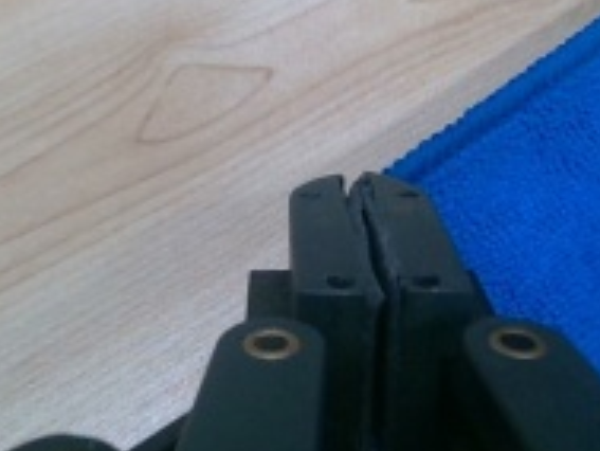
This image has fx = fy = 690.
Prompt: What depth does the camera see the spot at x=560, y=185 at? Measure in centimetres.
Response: 11.2 centimetres.

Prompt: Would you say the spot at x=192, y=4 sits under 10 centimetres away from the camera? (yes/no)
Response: No.

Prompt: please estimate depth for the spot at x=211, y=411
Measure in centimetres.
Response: 6.3 centimetres.

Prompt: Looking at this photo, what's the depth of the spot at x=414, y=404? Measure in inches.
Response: 3.1 inches.

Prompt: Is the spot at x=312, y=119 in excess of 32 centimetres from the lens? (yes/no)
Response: No.

